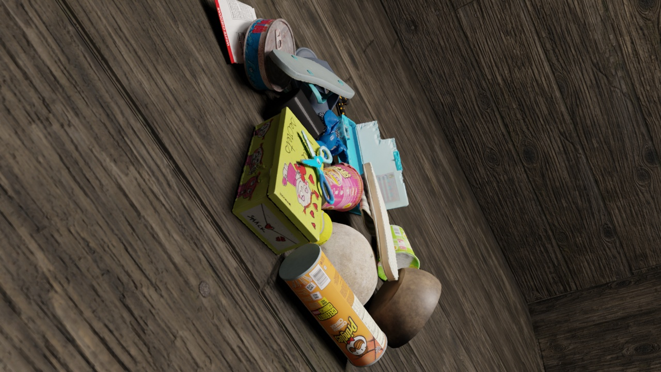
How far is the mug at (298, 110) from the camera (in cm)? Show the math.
Endpoints: (266, 105), (324, 131)
Real size ~ 12.1 cm
Apparent size = sqrt((324 - 266)**2 + (131 - 105)**2) = 64 px
Focal length ~ 470 px
Distance = focal length * real size / apparent size = 470 * 12.1 / 64 = 88.9 cm
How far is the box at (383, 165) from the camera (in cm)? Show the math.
Endpoints: (338, 116), (407, 205)
Real size ~ 26.5 cm
Apparent size = sqrt((407 - 338)**2 + (205 - 116)**2) = 113 px
Distance = focal length * real size / apparent size = 470 * 26.5 / 113 = 110.2 cm
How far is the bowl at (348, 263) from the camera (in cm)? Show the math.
Endpoints: (332, 223), (376, 284)
Real size ~ 13.9 cm
Apparent size = sqrt((376 - 332)**2 + (284 - 223)**2) = 75 px
Distance = focal length * real size / apparent size = 470 * 13.9 / 75 = 87.1 cm
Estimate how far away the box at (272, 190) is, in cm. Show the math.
Endpoints: (270, 118), (284, 252)
Real size ~ 21.9 cm
Apparent size = sqrt((284 - 270)**2 + (252 - 118)**2) = 135 px
Distance = focal length * real size / apparent size = 470 * 21.9 / 135 = 76.2 cm
